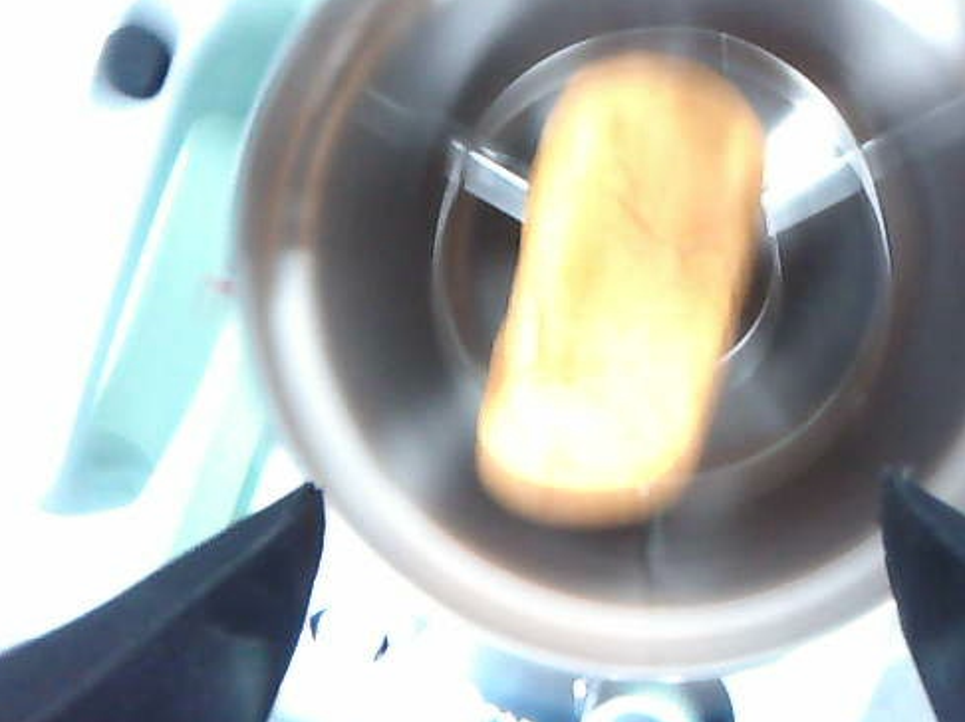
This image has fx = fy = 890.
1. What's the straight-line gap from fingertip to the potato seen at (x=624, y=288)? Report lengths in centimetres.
roughly 5.2 centimetres
